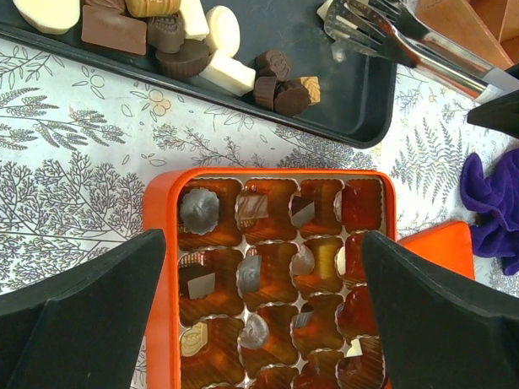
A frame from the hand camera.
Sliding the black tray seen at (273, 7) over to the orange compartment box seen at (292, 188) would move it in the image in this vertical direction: down.
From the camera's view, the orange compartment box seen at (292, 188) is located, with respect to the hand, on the right.
